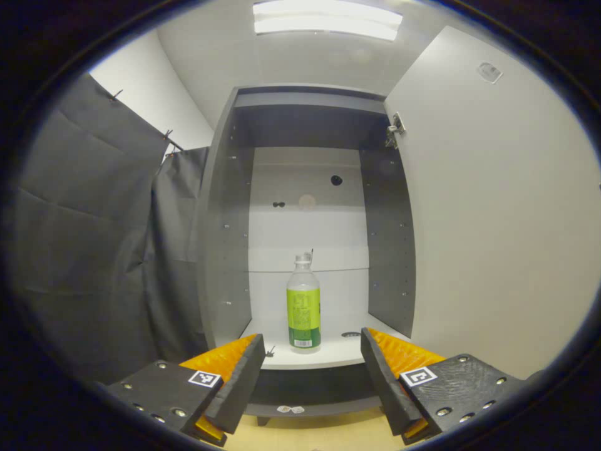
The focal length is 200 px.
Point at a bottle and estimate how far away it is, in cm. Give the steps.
Pixel: (303, 303)
Edge pixels: (286, 300), (320, 300)
Size in the image = 320 - 286 = 34 px
True size ~ 6.3 cm
Distance = focal length * true size / size in the image = 200 * 6.3 / 34 = 37.1 cm
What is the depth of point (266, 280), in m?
0.56
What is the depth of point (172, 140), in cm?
116.3
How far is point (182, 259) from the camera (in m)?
0.89
